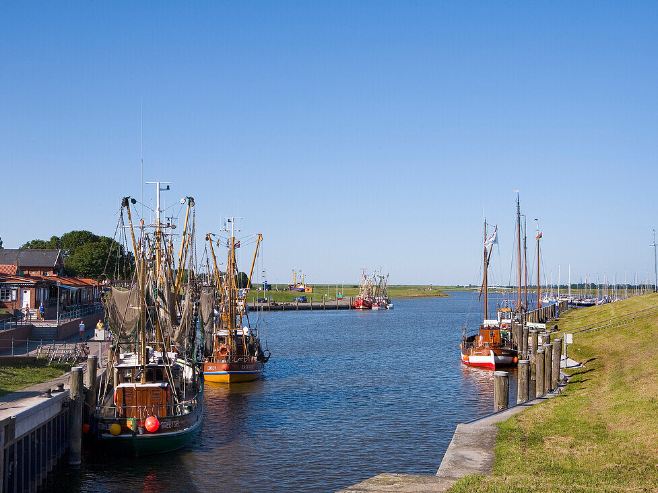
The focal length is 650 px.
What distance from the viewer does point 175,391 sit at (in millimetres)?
33337

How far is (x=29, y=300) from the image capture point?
2862 inches

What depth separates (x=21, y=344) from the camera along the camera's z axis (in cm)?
4981

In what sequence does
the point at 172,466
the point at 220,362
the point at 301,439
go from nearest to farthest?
the point at 172,466, the point at 301,439, the point at 220,362

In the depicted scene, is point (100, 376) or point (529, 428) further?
point (100, 376)

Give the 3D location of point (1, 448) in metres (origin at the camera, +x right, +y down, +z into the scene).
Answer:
(-10.53, 6.51, 21.19)

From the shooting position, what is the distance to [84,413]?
1184 inches

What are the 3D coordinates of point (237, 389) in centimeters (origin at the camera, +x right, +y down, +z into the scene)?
(-708, 1111, 5067)

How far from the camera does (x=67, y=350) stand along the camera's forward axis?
4336cm

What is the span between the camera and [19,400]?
26.7 metres

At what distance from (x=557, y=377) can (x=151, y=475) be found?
2377cm

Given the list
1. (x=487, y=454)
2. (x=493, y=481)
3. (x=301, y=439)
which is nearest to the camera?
(x=493, y=481)

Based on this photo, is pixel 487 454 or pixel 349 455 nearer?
pixel 487 454

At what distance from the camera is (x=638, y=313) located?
61.3 m

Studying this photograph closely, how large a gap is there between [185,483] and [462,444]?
457 inches

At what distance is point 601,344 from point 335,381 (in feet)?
69.3

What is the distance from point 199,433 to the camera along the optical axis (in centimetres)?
3563

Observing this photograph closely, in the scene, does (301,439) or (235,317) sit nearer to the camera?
(301,439)

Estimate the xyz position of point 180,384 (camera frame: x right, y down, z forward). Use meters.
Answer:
(-8.17, 7.59, 36.03)

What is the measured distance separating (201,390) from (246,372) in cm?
1604

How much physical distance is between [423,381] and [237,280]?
80.7 feet

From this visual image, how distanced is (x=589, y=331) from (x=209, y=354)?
3365cm

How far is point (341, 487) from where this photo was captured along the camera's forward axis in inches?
1041
